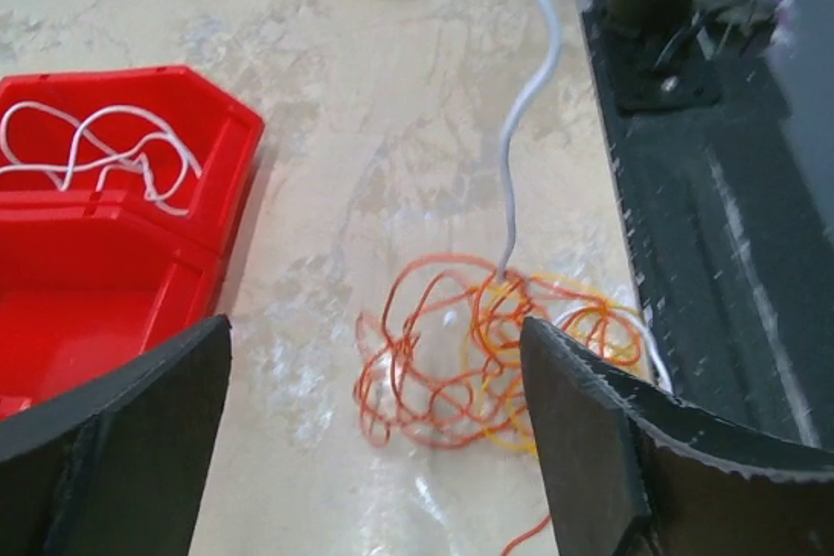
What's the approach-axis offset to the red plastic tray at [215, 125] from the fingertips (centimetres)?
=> Around 26.0 cm to go.
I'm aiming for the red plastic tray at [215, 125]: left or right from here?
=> The red plastic tray at [215, 125]? left.
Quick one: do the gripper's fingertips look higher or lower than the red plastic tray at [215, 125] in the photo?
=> In the photo, the gripper's fingertips appear lower than the red plastic tray at [215, 125].
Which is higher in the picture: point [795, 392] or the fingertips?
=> The fingertips are higher in the picture.
